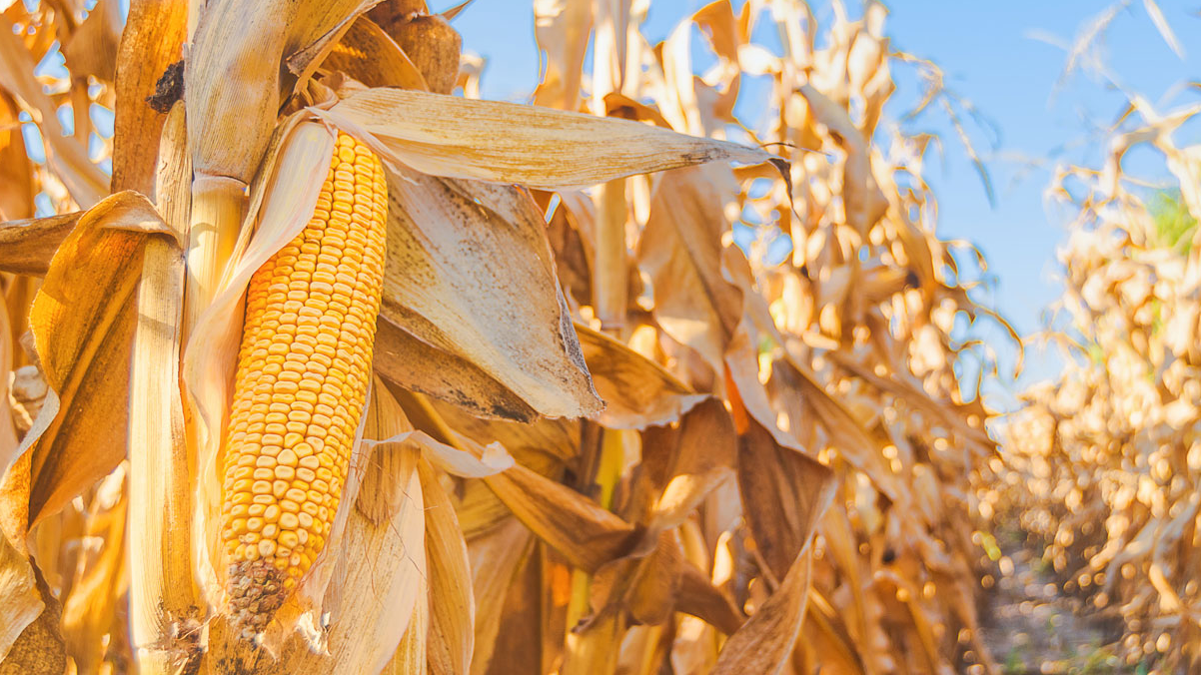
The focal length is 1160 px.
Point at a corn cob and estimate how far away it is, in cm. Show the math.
Location: (302, 389)
Endpoints: (246, 637), (354, 138)
Size in pixels = √((354 − 246)² + (637 − 138)²) = 511 px
Real size ≈ 17.3 cm
Depth = focal length × real size / size in pixels = 1160 × 17.3 / 511 = 39.3 cm
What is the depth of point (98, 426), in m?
0.464
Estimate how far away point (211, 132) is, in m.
0.438
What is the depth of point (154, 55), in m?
0.496
